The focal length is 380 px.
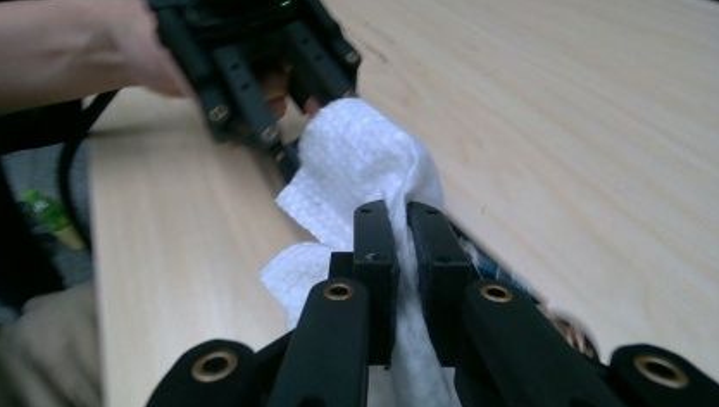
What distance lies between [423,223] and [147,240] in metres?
0.200

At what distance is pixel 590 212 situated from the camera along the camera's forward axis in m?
0.221

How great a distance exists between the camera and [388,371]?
81mm

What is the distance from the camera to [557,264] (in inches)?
7.85

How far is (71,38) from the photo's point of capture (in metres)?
0.227

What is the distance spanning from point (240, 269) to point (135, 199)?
10.3 cm

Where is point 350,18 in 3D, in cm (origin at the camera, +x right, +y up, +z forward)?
(-1.0, 21.0, 42.3)

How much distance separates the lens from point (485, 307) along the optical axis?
64 mm

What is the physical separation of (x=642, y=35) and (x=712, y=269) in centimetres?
26.8

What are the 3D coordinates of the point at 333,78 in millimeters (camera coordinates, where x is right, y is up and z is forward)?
(-12, 60, 179)

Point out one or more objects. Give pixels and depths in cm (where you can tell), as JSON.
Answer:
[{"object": "car", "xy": [575, 333]}, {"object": "crumpled white wipe", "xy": [364, 159], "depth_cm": 11.9}]

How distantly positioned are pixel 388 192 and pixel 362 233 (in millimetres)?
33

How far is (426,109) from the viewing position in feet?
0.978

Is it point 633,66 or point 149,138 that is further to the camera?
point 633,66

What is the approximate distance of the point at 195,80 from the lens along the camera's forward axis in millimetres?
156

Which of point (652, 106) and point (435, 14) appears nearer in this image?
point (652, 106)

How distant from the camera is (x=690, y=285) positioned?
18.7 centimetres

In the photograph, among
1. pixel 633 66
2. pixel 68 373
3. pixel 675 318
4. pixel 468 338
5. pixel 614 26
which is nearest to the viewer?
pixel 468 338
